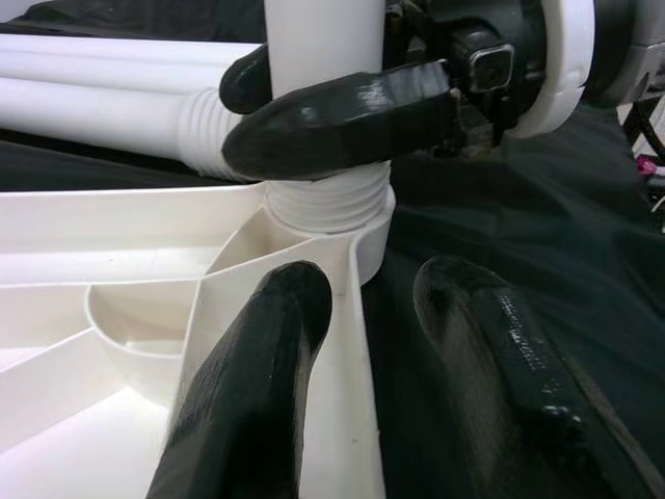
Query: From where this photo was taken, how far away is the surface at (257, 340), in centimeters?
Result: 6.6 cm from the camera.
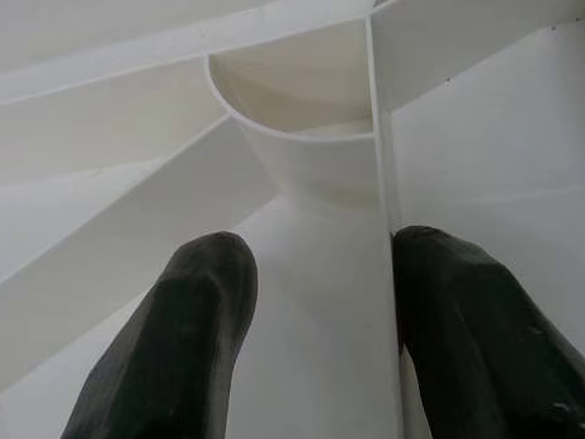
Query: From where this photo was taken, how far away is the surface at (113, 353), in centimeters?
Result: 6.4 cm from the camera.
